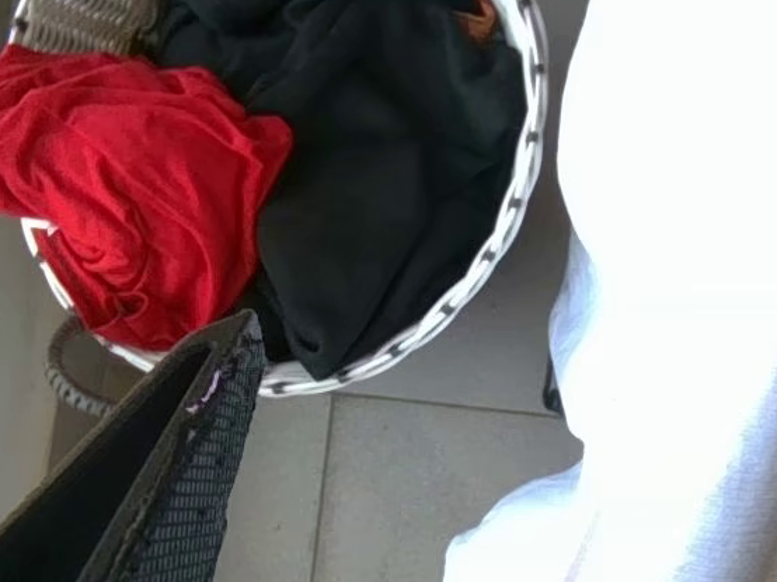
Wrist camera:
The red cloth at pixel (105, 177) measures 23.1 cm across.
Relative to the camera, the laundry basket at pixel (515, 152) sits at a depth of 62.4 cm.
The black garment at pixel (375, 122) is at a depth of 63.1 cm.
The z-distance from the camera to the red cloth at pixel (105, 177) is 57.7 cm.
Between the red cloth at pixel (105, 177) and the laundry basket at pixel (515, 152), the distance is 26.6 cm.
